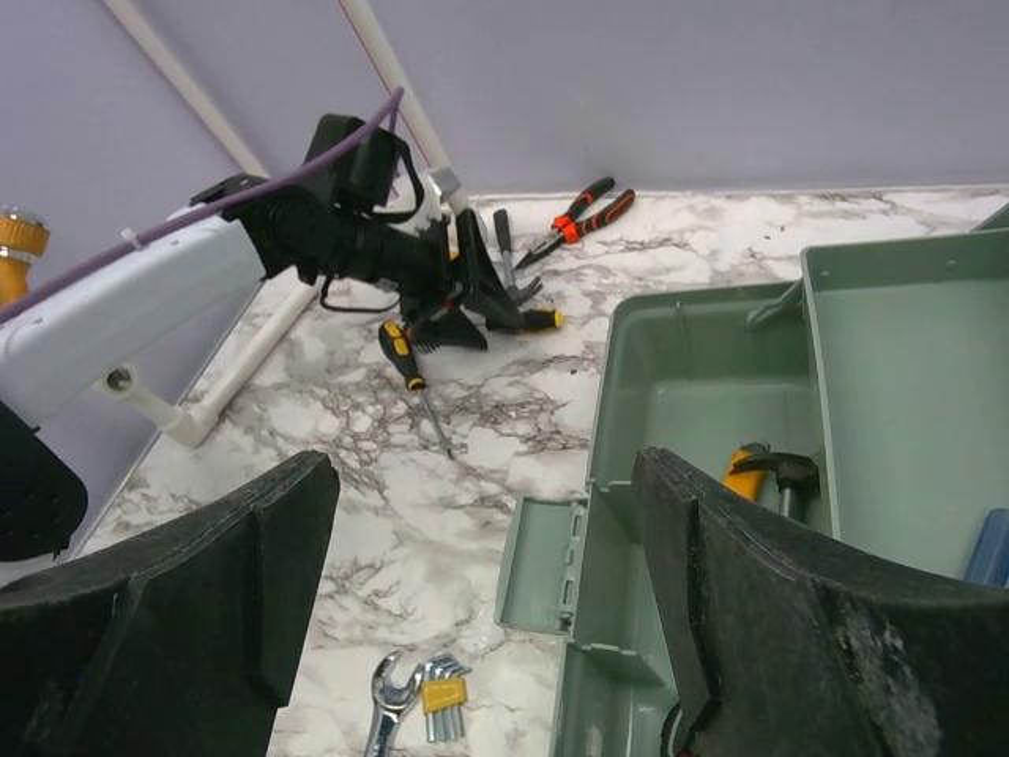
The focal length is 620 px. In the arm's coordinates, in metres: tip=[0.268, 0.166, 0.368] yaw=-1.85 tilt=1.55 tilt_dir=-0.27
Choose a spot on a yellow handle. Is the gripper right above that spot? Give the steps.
Yellow handle: at (439, 694)
Going straight down, the gripper lands at: (676, 723)
Gap right in the image: about -0.173 m
Gap up in the image: about 0.030 m
Image right, in the arm's axes = (cos(yaw), sin(yaw)) = (cos(-1.85), sin(-1.85)) = (-0.276, -0.961)
Image up, in the arm's axes = (-sin(yaw), cos(yaw)) = (0.961, -0.276)
Move = gap right * image right + gap up * image up = -0.173 * (-0.276, -0.961) + 0.030 * (0.961, -0.276) = (0.077, 0.158) m
New position = tip + move = (0.268, 0.166) + (0.077, 0.158) = (0.345, 0.324) m
Length of the move = sqrt(0.077^2 + 0.158^2) = 0.176 m
Lined up (within 0.02 m)? 0.176 >= 0.02, so no
